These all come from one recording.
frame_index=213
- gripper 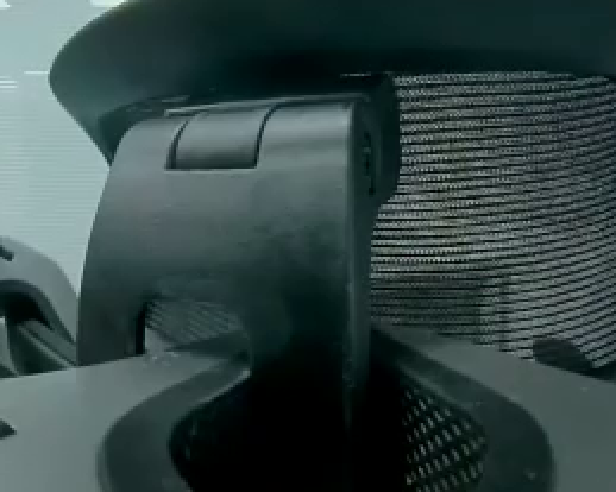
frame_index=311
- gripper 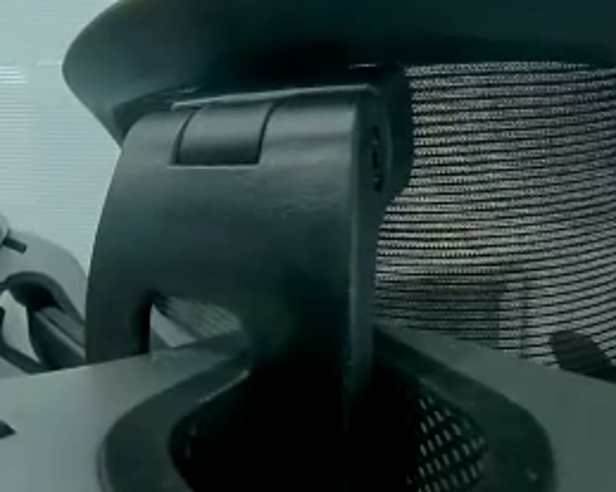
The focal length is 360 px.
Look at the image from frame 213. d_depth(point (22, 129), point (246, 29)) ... 1343 mm
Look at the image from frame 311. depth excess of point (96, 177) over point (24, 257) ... 1253 mm
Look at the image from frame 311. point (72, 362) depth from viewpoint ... 211 mm
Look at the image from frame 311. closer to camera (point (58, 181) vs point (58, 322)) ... point (58, 322)
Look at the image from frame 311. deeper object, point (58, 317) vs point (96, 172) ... point (96, 172)
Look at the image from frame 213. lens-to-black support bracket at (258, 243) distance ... 83 mm
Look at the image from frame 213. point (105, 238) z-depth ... 95 mm
